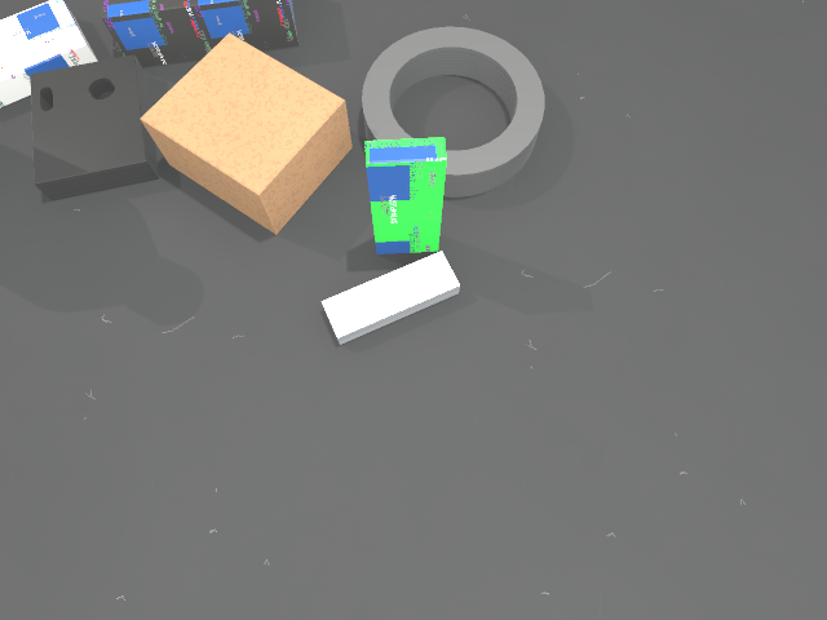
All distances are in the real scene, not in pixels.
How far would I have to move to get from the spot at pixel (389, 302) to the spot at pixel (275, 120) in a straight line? About 12cm.
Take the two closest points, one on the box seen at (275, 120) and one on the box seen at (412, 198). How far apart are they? About 5cm.
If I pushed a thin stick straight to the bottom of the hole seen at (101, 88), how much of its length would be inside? About 1cm.
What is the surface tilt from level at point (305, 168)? About 90°.
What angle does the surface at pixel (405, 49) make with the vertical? About 90°.
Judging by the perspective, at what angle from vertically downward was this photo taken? About 21°.
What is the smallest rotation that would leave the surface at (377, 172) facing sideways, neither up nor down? About 0°.
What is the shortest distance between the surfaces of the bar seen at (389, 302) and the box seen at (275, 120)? About 5cm.
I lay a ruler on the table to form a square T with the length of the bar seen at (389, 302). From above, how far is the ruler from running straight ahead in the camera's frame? About 25°.
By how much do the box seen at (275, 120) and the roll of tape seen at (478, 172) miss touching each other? About 1cm.
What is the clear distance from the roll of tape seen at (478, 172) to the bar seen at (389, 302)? About 4cm.
